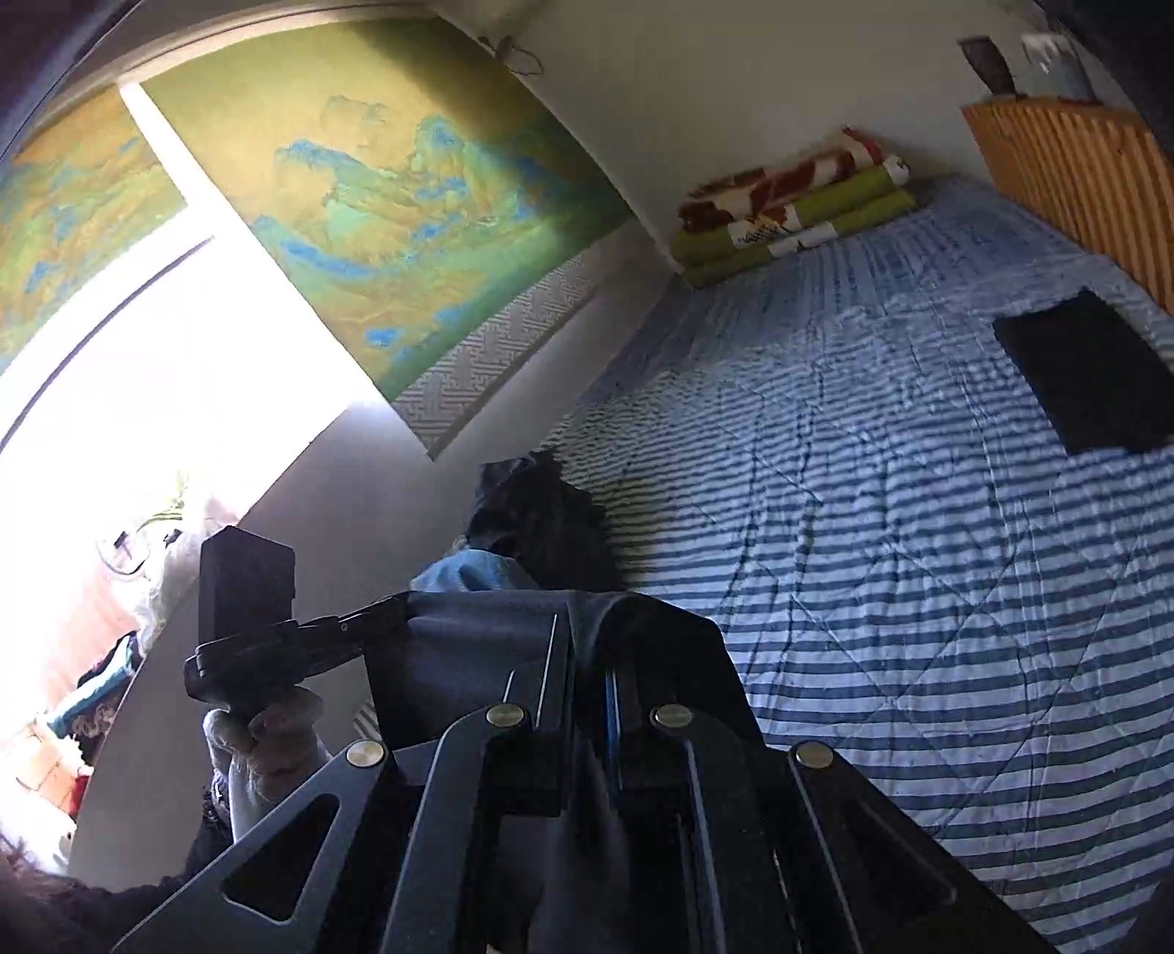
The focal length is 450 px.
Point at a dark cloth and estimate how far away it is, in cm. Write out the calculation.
Position in the image: (532, 518)
Edges: (471, 547), (604, 514)
Apparent size = sqrt((604 - 471)**2 + (547 - 514)**2) = 137 px
Actual size ~ 18.7 cm
Depth = focal length * actual size / apparent size = 450 * 18.7 / 137 = 61.4 cm
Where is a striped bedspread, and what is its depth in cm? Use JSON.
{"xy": [817, 455], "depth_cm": 50.1}
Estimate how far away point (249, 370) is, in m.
0.698
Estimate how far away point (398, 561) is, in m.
0.885
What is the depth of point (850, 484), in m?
0.435
